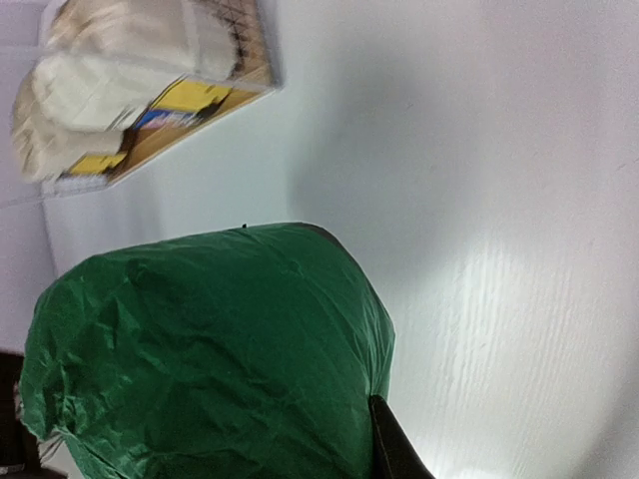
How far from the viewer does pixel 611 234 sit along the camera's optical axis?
0.148 metres

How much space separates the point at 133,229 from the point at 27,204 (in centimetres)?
46.0

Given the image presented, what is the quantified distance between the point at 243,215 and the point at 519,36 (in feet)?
0.807

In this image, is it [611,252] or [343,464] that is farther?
[611,252]

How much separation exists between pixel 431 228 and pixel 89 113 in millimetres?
230

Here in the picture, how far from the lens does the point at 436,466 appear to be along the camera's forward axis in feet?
0.809

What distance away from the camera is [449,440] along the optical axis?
0.769ft

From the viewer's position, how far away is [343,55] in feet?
0.685

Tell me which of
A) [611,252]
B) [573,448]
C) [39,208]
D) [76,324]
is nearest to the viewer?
[76,324]

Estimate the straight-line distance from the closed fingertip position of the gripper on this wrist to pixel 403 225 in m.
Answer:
0.151

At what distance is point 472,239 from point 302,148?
0.134 meters

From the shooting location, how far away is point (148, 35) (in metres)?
0.157

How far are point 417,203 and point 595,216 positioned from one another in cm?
11.3

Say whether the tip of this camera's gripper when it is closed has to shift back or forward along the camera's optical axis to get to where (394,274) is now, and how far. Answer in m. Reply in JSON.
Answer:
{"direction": "forward", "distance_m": 0.136}

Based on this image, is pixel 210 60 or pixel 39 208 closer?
pixel 210 60

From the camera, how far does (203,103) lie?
235mm

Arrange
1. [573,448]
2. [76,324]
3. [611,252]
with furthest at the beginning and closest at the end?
1. [573,448]
2. [611,252]
3. [76,324]

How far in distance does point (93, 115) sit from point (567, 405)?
378mm

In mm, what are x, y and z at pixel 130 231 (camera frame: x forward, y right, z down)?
(399, -234, -12)

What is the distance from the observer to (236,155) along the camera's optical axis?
0.907 feet

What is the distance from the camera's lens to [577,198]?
6.14 inches

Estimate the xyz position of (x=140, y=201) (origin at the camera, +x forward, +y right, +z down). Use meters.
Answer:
(0.371, -0.204, -0.046)

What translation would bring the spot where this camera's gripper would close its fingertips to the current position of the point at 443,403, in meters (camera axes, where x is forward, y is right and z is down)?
(0.138, 0.102, 0.074)

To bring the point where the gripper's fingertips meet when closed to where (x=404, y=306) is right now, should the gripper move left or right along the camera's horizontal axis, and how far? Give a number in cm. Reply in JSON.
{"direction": "right", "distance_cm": 6.5}

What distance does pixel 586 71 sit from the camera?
0.134 meters

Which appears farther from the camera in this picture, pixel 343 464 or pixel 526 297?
pixel 526 297

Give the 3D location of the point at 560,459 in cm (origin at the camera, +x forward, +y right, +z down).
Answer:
(18.5, 19.8, 17.5)
